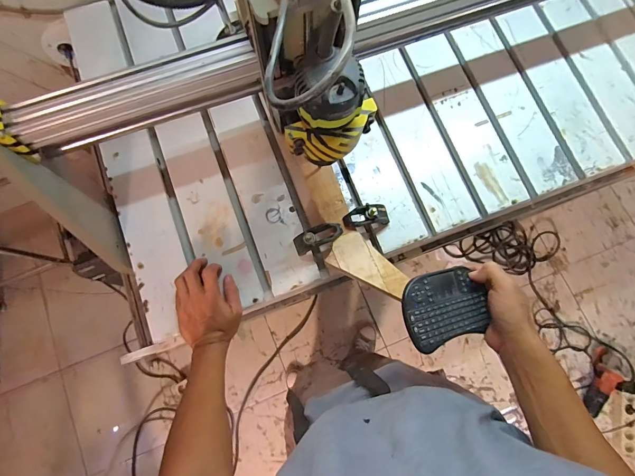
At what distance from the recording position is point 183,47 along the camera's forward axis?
0.68m

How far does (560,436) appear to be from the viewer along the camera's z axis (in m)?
0.38

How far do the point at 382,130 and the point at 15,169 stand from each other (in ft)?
1.82

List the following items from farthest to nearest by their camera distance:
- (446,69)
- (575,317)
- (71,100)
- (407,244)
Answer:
(575,317)
(446,69)
(407,244)
(71,100)

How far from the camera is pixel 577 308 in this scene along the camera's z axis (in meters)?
1.36

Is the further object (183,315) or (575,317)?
(575,317)

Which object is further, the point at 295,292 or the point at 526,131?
the point at 526,131

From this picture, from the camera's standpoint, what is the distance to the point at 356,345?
1268 mm

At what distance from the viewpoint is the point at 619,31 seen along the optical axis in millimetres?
688

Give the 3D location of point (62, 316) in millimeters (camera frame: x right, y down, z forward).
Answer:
(-980, 303, 1295)

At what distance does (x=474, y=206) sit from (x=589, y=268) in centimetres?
114.1

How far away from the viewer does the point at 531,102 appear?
650 millimetres

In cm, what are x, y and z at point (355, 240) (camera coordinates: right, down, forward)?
(6.3, 0.4, 56.0)

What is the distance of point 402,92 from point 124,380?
1392 millimetres

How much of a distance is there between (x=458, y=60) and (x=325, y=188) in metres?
0.39

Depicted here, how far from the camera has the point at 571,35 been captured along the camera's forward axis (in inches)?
27.60

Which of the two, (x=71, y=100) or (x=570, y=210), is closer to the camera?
(x=71, y=100)

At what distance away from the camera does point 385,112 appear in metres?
0.65

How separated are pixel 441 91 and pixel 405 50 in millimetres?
112

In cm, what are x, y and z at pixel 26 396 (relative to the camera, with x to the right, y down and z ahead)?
(-106.1, 57.9, 123.2)

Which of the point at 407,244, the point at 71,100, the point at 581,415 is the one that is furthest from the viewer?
the point at 407,244

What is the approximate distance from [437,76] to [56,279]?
1482mm

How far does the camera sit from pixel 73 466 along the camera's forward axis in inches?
47.37
